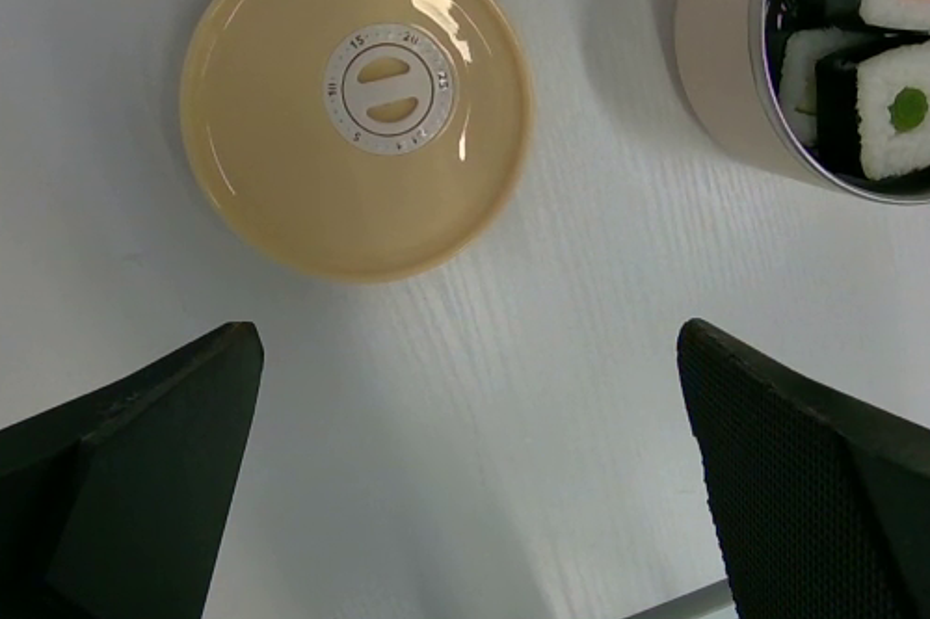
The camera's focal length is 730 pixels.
Prompt: Fingertips: closer than 20 cm to the round lid?
Options: No | Yes
Response: Yes

Prompt: Lateral offset direction of the food at pixel <897, 106> relative to the TCP: left or right?
Options: right | left
Response: right

Prompt: Quick one: depth of the food at pixel <897, 106>?
Options: 15 cm | 35 cm | 23 cm
Response: 23 cm

